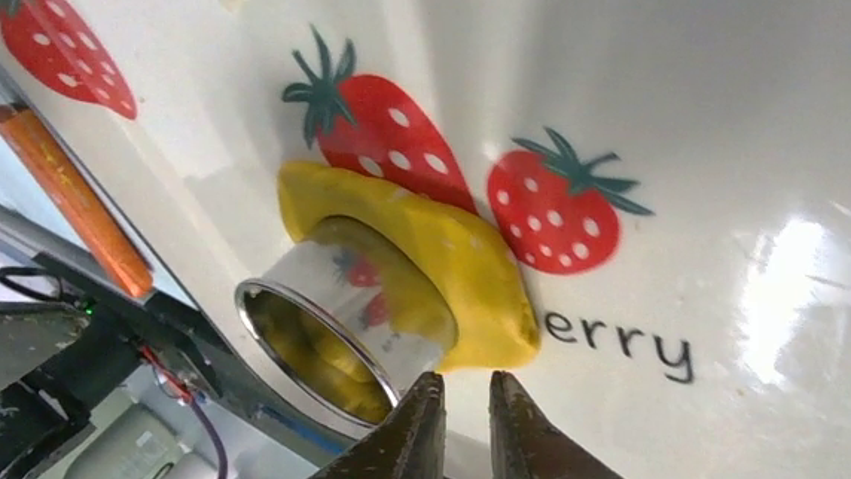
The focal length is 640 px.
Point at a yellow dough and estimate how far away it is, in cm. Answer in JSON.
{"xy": [444, 238], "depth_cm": 15.9}
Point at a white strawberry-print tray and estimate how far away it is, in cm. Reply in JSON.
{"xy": [763, 139], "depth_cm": 10.0}
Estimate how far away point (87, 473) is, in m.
0.813
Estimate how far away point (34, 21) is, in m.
0.209
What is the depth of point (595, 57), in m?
0.107
